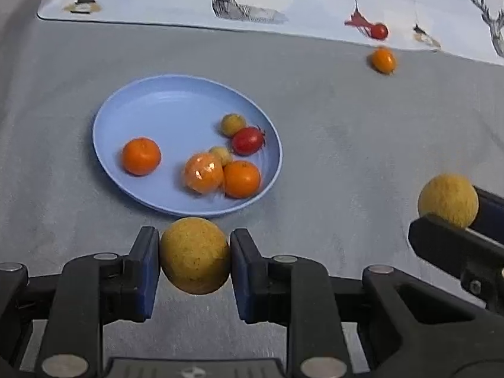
Moving from the tangerine located at 142,154 to the small red fruit located at 247,140, does the horizontal pixel coordinate increase?
yes

Which way should a virtual pan shift the view, left or right, so that the tangerine located at 142,154 drifts toward the centre?
left

Reading the picture upward from its lower edge, which comes last, the small red fruit located at 247,140 or the yellow fruit located at 195,247?
the small red fruit

Suppose a radar at the camera lens pinged once. Would the echo off the small red fruit located at 247,140 arrive before the echo off the yellow fruit located at 195,247?
no

